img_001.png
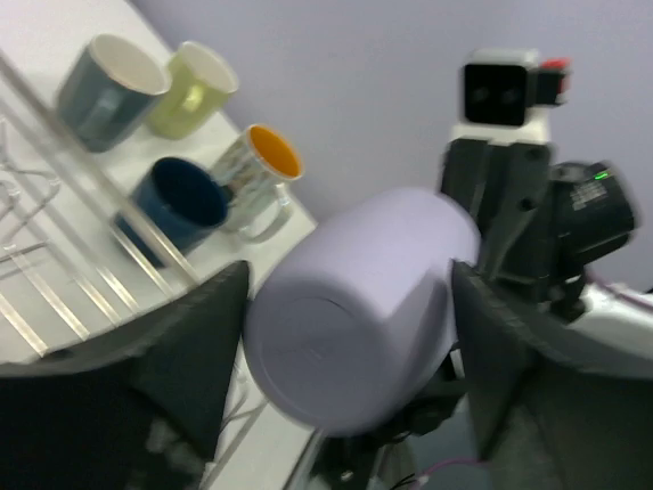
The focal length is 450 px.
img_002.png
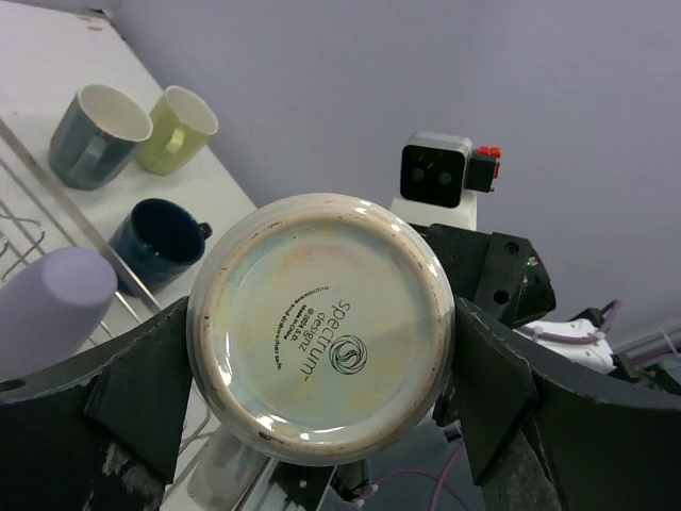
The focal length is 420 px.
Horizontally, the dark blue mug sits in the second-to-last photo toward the left.
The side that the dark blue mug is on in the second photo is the left.
